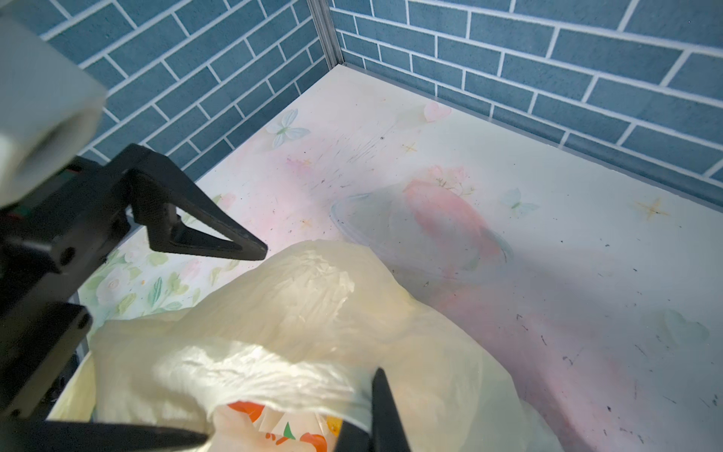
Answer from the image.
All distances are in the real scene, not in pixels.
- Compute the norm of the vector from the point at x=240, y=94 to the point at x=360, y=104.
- Approx. 27.5 centimetres.
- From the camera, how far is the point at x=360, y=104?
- Approx. 54.0 centimetres.
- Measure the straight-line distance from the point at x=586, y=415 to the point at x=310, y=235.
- Approx. 38.2 centimetres.
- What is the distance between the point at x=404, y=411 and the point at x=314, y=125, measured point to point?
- Approx. 53.0 centimetres.
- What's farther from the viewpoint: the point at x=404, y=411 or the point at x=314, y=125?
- The point at x=314, y=125.
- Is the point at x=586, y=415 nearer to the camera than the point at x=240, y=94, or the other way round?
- The point at x=586, y=415.
